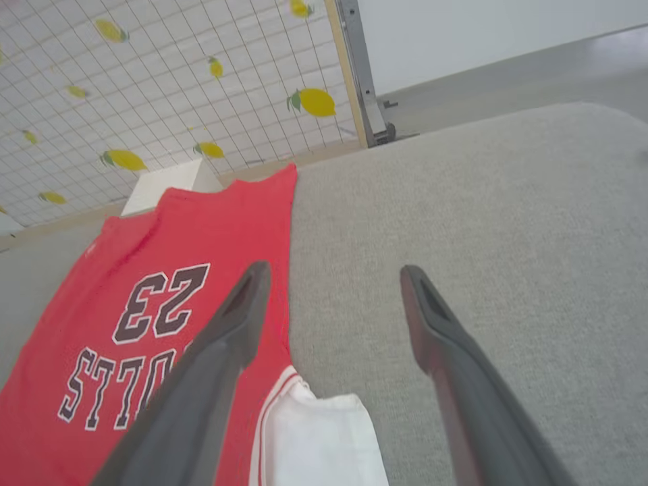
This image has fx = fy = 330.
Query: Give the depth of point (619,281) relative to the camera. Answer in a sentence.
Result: It's about 247mm away.
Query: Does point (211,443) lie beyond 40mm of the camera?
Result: Yes
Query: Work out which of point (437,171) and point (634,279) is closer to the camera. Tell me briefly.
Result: Going with point (634,279).
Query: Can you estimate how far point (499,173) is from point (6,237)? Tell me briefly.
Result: About 1680mm apart.
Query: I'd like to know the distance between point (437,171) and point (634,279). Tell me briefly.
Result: Looks like 197mm.
